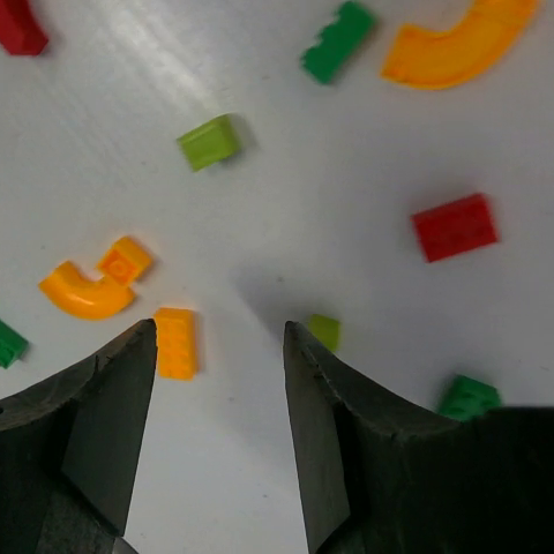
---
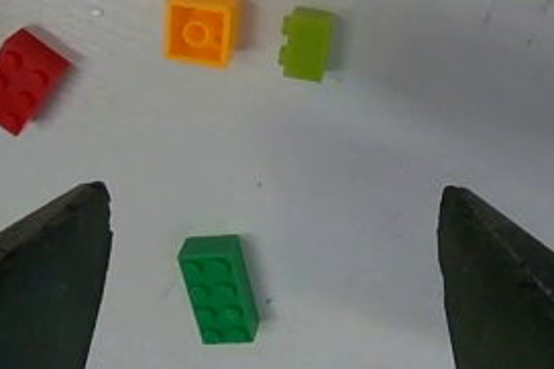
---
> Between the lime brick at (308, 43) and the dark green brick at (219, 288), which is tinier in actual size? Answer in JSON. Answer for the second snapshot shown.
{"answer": "lime brick"}
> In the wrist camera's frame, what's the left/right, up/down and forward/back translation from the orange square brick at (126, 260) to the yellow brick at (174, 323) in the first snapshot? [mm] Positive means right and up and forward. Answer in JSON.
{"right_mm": 19, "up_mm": -27, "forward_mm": 9}
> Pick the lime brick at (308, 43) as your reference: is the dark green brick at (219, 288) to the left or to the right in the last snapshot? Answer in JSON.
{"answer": "left"}
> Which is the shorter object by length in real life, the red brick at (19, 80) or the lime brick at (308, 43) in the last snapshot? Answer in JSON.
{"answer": "lime brick"}
